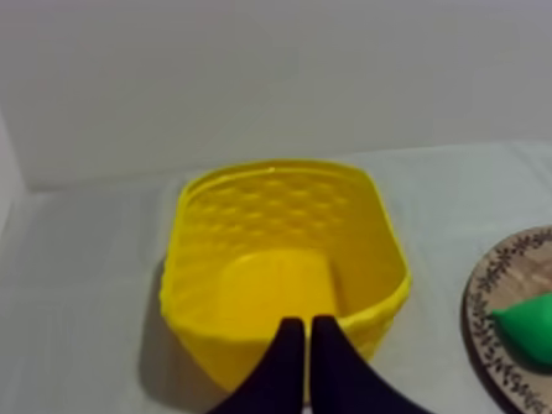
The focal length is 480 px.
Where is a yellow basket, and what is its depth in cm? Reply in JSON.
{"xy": [284, 251], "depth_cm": 54.8}
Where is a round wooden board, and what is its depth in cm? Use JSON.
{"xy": [521, 270], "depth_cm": 50.2}
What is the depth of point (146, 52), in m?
0.591
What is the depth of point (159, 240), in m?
0.584
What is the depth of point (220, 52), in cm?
60.9
